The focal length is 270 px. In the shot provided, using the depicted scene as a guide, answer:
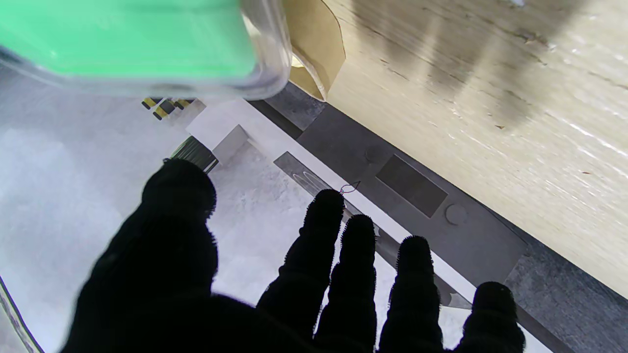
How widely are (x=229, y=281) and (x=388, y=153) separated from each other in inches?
14.82

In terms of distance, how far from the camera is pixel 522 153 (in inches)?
7.18

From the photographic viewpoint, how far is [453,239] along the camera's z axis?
0.465 meters

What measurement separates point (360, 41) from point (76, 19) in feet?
0.524

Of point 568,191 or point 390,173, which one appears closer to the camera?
point 568,191

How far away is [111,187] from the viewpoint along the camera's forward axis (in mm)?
573

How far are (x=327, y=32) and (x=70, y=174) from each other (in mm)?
691

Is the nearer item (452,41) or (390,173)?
(452,41)

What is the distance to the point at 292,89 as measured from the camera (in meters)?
0.553

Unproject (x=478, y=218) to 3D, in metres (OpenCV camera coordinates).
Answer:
(0.276, 0.068, 0.462)

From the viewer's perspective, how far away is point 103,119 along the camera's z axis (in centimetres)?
60.1

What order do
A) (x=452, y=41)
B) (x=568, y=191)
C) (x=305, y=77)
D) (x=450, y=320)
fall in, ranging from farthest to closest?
1. (x=450, y=320)
2. (x=305, y=77)
3. (x=568, y=191)
4. (x=452, y=41)

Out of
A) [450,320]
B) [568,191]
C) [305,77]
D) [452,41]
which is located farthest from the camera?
[450,320]

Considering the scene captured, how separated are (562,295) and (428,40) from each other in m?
0.531

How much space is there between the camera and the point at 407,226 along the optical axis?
0.480 metres

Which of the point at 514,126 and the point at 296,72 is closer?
the point at 514,126

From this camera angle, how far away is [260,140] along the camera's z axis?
0.539 m

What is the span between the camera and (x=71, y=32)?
0.128 meters

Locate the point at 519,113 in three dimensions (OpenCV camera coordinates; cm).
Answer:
(11.1, -3.7, 14.7)

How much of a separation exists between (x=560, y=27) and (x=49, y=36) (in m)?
0.222

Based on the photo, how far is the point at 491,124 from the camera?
0.176 m

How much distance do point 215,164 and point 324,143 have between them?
224mm

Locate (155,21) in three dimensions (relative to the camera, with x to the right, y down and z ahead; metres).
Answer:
(-0.076, -0.074, 0.124)
